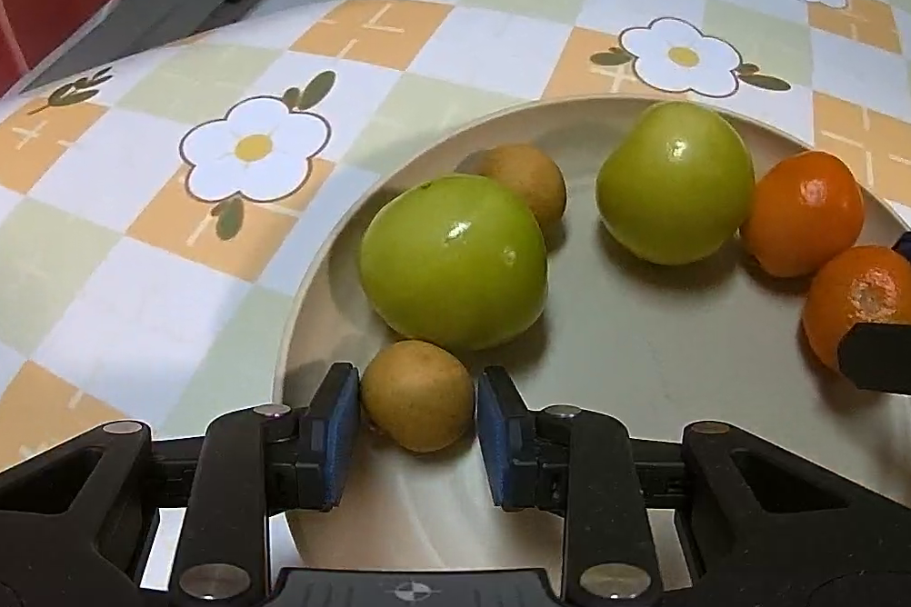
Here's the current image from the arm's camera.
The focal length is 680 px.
Is the small brown-yellow fruit @ (415, 387)'s pixel column index in the image higher than the mandarin @ (870, 281)'s?
no
Setting something down next to the mandarin @ (870, 281) but not between the small brown-yellow fruit @ (415, 387) and the mandarin @ (870, 281), which side of the mandarin @ (870, 281) should it go, right or left?
right
